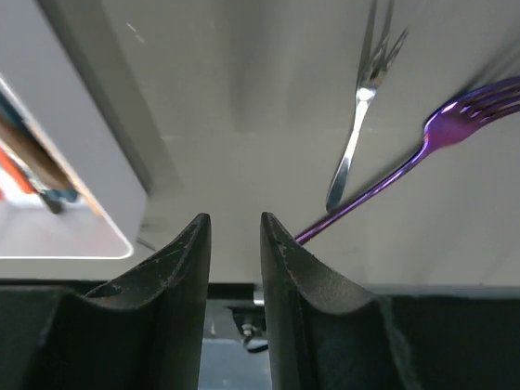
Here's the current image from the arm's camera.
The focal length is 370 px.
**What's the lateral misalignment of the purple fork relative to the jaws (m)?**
Right by 0.10 m

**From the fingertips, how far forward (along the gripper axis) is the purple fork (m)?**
0.04 m

